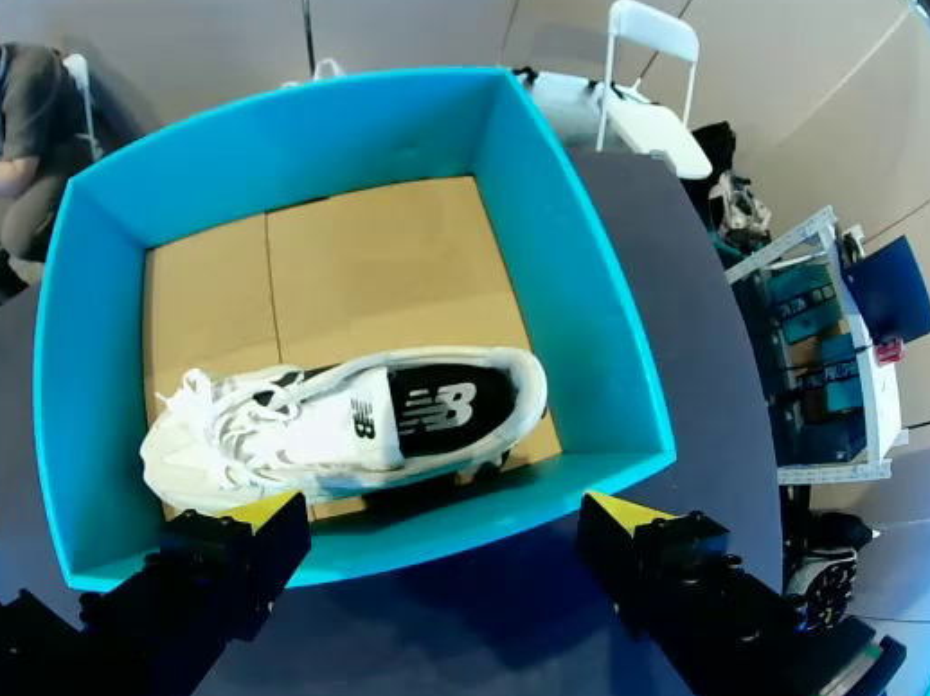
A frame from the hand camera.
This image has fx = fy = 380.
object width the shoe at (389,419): 7 centimetres.
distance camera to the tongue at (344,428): 19 centimetres.
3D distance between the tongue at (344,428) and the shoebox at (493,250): 23 centimetres.
